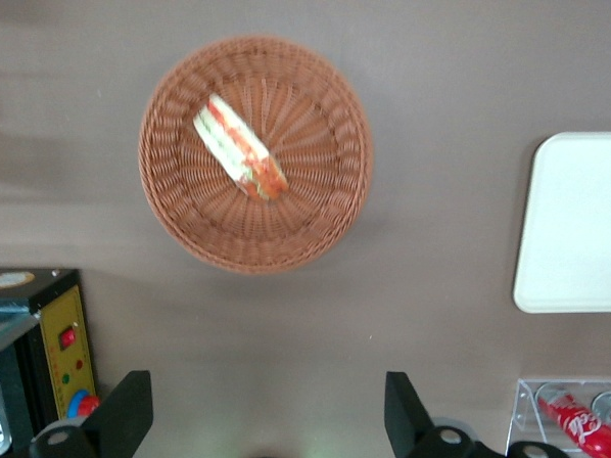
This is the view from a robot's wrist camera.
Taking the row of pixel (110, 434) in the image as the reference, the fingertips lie above it.
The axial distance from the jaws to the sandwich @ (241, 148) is 31.3 centimetres.
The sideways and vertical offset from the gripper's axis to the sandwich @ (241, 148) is 5.4 centimetres left and 11.9 centimetres up.
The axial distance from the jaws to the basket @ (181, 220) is 38.0 centimetres.
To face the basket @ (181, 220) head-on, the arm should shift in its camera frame up.
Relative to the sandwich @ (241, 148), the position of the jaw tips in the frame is lower.
